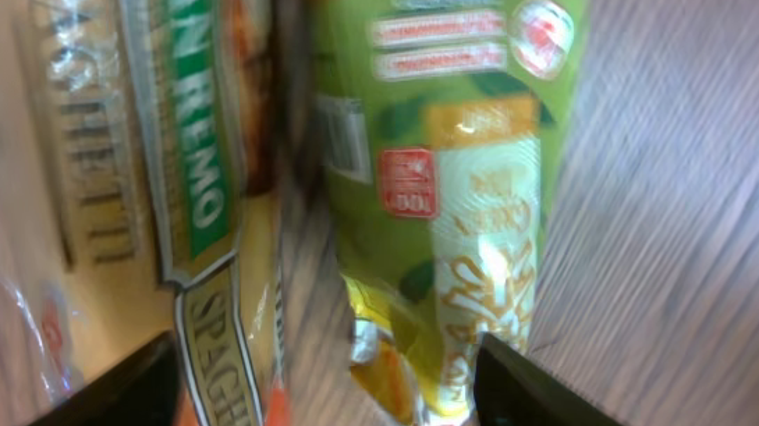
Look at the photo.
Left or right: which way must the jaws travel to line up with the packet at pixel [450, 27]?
Going by the photo, right.

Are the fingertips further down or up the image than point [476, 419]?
The fingertips are further up in the image.

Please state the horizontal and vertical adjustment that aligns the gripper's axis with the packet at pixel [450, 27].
Move 0.025 m to the right and 0.064 m up.

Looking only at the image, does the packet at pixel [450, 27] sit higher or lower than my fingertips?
The packet at pixel [450, 27] is higher in the image.

